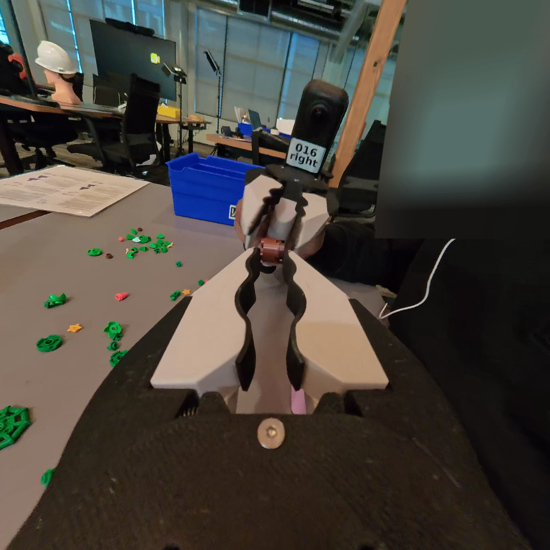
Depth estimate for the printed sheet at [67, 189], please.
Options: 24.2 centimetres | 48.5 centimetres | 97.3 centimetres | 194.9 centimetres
48.5 centimetres
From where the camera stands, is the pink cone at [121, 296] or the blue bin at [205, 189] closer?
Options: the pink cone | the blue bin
the pink cone
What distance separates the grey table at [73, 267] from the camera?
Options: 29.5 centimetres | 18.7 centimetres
29.5 centimetres
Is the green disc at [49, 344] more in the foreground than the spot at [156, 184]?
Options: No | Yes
Yes
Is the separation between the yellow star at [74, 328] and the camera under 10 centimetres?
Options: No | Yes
No
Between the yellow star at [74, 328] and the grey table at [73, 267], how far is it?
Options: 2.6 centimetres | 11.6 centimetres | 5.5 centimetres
11.6 centimetres
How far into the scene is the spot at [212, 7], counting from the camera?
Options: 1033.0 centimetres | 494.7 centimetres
494.7 centimetres
